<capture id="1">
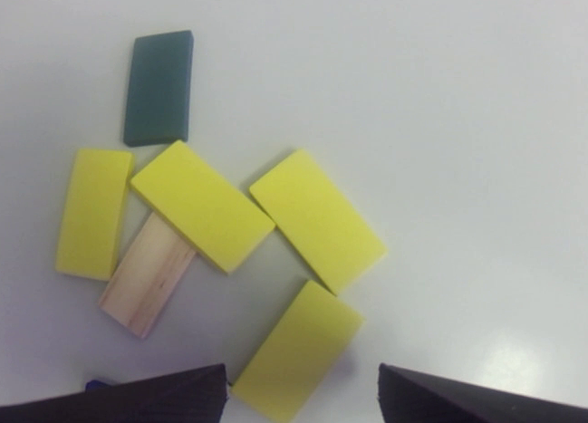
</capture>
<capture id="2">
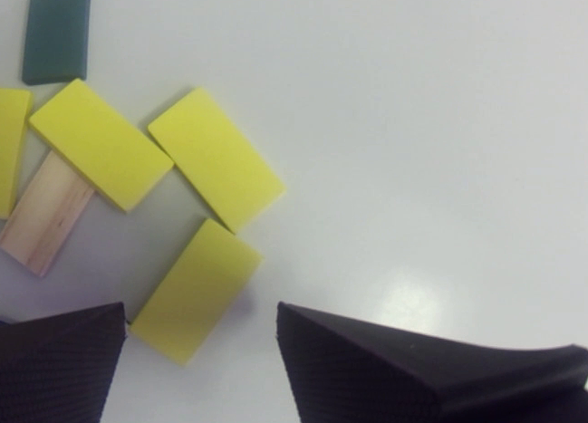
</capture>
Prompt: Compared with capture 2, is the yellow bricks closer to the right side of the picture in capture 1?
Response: Yes.

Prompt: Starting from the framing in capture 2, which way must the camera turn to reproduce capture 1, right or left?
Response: Left.

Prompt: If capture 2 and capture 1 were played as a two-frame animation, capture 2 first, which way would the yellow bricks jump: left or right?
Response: Right.

